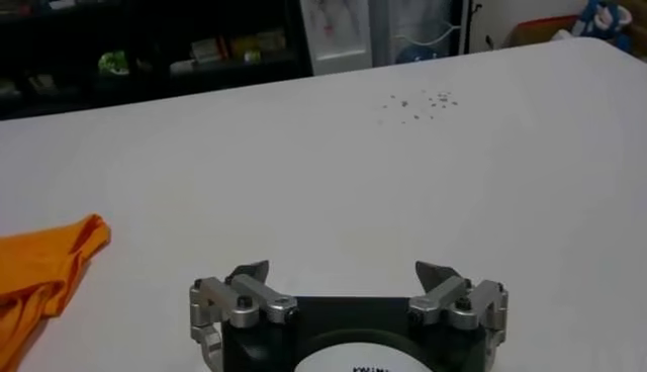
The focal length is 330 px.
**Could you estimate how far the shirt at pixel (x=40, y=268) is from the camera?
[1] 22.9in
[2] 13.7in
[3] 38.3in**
2

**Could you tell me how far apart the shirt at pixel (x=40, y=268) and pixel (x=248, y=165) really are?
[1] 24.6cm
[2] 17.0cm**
1

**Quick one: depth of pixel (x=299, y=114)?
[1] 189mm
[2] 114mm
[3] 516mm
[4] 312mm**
3

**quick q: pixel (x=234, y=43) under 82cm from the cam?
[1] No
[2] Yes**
1

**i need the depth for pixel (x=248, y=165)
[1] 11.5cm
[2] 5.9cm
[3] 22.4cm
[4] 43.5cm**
4

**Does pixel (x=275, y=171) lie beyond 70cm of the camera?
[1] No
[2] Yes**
1

